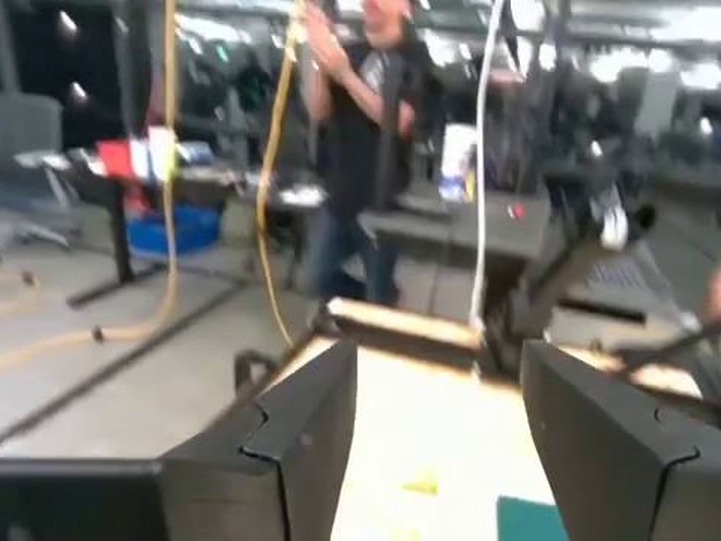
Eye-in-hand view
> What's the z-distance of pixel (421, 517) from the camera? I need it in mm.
Around 566 millimeters.
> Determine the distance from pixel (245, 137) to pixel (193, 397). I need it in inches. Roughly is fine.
Estimated: 95 inches.
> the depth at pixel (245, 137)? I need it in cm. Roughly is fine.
About 393 centimeters.
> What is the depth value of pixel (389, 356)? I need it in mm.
I'd estimate 906 millimeters.
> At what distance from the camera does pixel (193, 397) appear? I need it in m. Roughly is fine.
Approximately 2.15 meters.
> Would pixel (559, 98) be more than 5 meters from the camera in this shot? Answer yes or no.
no
